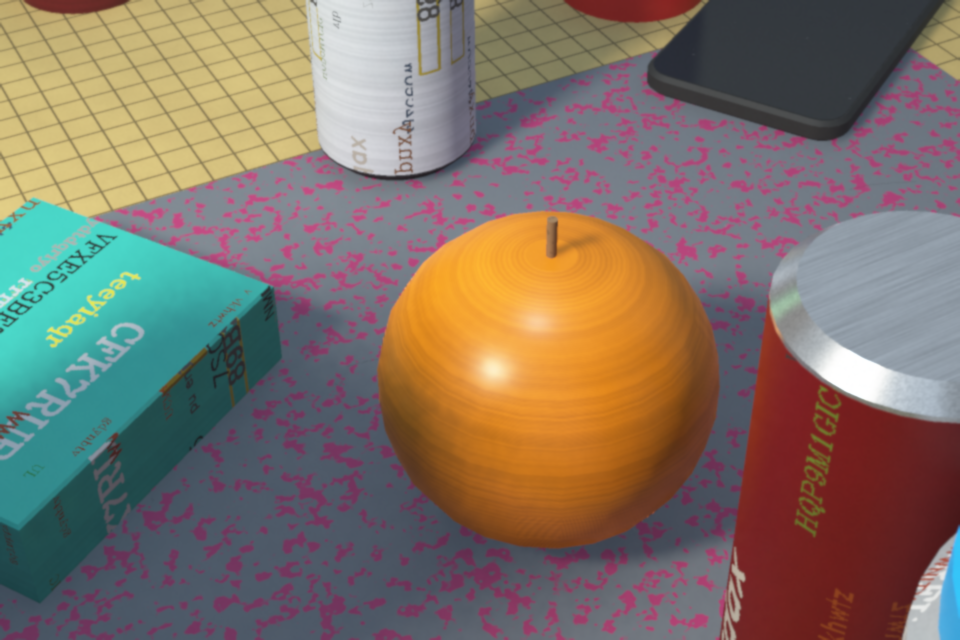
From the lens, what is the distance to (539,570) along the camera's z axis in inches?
15.45

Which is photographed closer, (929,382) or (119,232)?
(929,382)

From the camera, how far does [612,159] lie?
1.731 feet

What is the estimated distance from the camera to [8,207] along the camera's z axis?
511 millimetres

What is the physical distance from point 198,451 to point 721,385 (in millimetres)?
145

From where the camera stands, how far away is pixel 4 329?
421mm

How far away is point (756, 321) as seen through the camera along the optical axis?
0.464 metres

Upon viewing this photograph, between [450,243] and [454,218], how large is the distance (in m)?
0.120

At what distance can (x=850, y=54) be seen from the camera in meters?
0.562

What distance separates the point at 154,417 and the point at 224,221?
11.5 cm

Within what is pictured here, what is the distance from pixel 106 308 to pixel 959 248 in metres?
0.239

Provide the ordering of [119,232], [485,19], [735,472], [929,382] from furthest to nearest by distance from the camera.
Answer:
[485,19] → [119,232] → [735,472] → [929,382]

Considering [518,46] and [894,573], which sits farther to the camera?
[518,46]

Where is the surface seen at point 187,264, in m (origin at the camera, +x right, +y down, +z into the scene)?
(-0.081, -0.015, 0.441)

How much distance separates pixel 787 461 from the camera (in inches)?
10.72

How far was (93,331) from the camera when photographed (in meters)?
0.420

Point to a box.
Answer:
(107, 378)

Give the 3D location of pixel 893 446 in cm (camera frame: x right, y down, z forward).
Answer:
(6.6, 2.0, 25.4)
